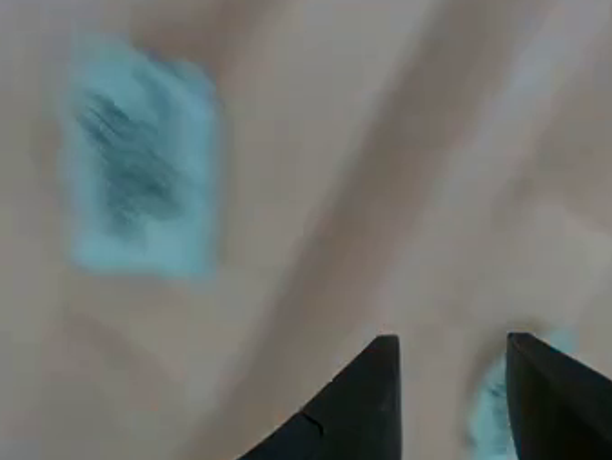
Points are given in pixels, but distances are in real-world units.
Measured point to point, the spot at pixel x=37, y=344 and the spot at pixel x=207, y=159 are 66 mm apart.
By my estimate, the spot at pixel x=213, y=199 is 160 mm from the camera.
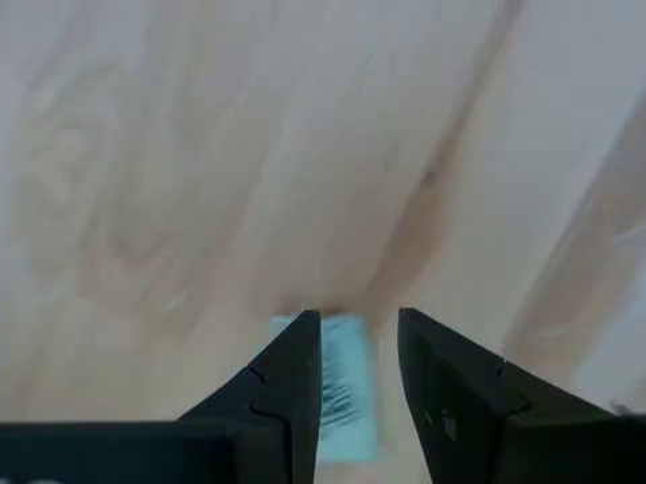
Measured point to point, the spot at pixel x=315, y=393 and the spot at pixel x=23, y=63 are 145 mm apart.
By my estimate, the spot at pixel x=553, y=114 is 135 mm from the camera.
